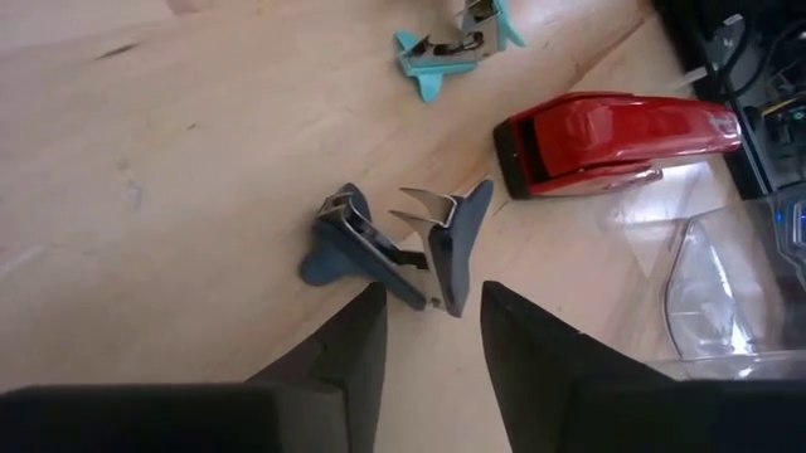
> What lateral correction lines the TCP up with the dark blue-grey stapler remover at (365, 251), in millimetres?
21 millimetres to the left
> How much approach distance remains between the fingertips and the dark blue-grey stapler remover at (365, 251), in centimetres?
1.9 centimetres
